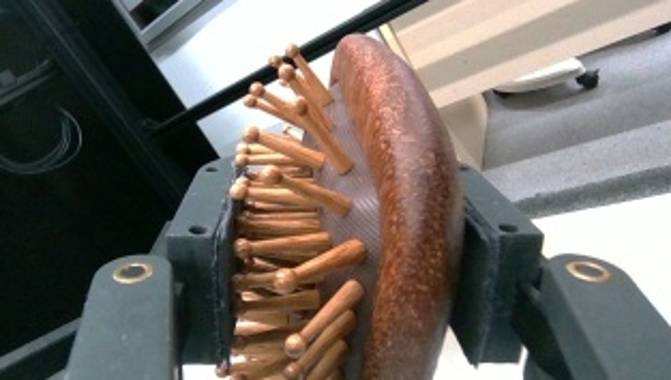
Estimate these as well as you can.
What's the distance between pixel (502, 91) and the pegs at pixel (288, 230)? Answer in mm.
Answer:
1859 mm
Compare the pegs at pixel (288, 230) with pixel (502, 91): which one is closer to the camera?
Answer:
The pegs at pixel (288, 230)
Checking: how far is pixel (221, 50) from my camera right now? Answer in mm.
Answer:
1402 mm
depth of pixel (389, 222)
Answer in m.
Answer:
0.078 m
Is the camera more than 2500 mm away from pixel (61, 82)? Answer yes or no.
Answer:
No
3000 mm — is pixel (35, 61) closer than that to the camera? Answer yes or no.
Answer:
Yes
